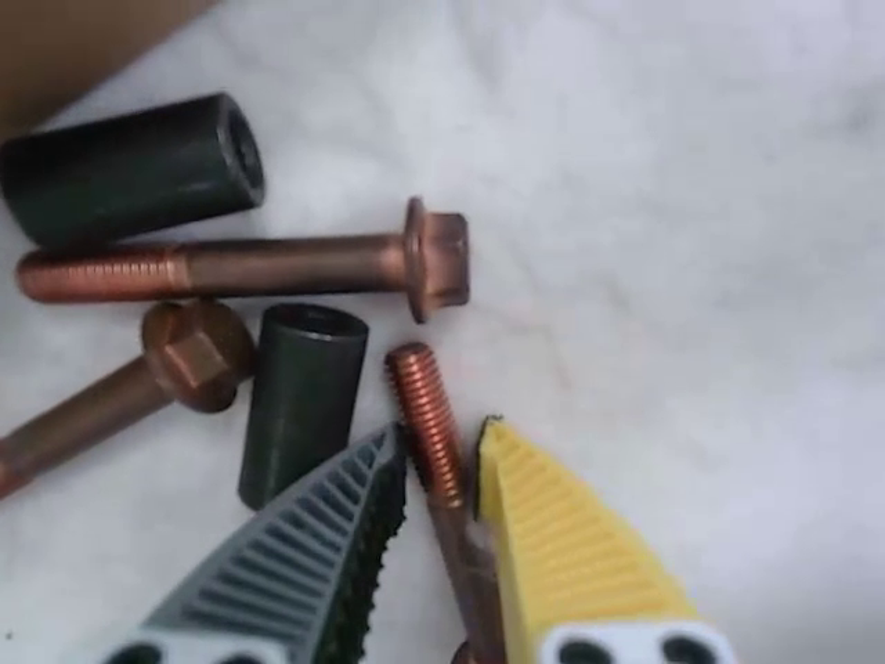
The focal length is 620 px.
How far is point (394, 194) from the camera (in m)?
0.112
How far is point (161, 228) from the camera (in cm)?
10.1
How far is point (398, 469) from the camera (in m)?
0.114
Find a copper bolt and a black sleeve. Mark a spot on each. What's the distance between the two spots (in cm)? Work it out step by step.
Copper bolt: pixel (422, 392), depth ~ 11.3 cm
Black sleeve: pixel (297, 401), depth ~ 10.2 cm
Gap in the image plane ~ 2.0 cm
Depth gap = 11.3 - 10.2 = 1.1 cm
Straight-line distance = sqrt(gap in the image plane**2 + depth gap**2) = sqrt(2.0**2 + 1.1**2) = 2.3 cm
